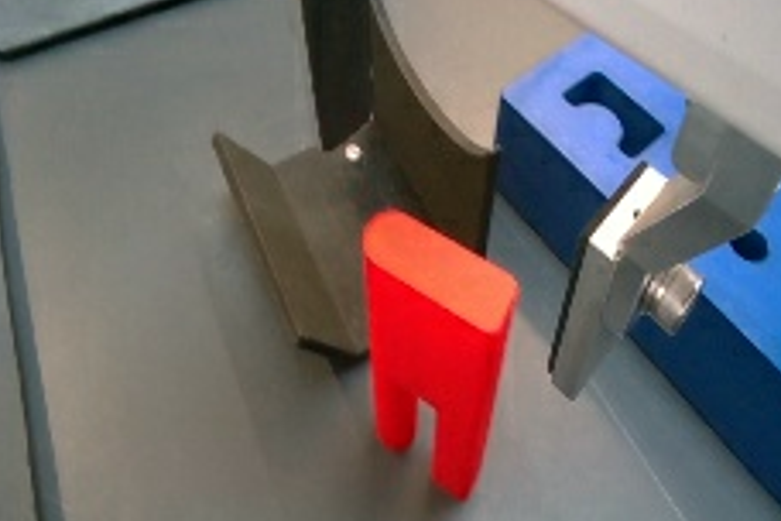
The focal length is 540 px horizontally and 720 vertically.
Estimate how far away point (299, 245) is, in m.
0.291
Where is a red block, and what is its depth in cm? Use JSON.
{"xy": [440, 313], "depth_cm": 16.9}
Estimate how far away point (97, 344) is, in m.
0.276
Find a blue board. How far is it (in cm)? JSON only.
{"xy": [755, 358], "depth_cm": 22.7}
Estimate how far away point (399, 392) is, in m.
0.219
